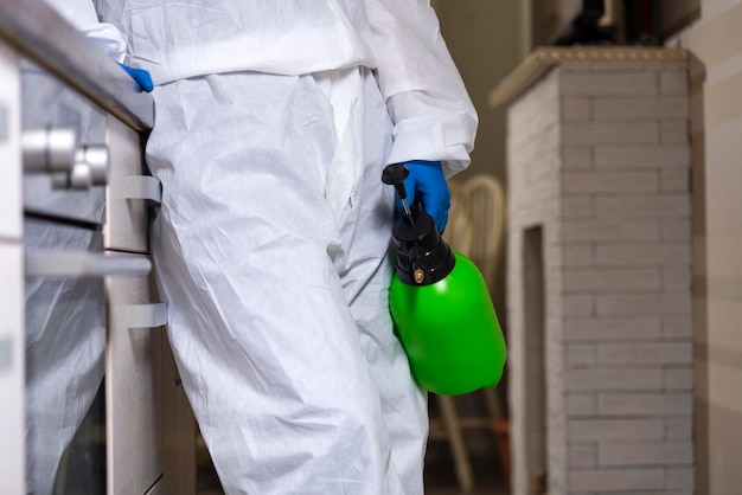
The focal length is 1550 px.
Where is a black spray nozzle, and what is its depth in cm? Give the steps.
Position in the image: (417, 238)
Edge pixels: (391, 165), (432, 283)
Size in the image = √((432 − 391)² + (283 − 165)²) = 125 px
Physical size ≈ 15.5 cm
Depth = focal length × physical size / size in the image = 1550 × 15.5 / 125 = 192.2 cm
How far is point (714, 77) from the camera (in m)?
2.839
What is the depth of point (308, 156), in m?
1.822
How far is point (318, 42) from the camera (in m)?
1.850
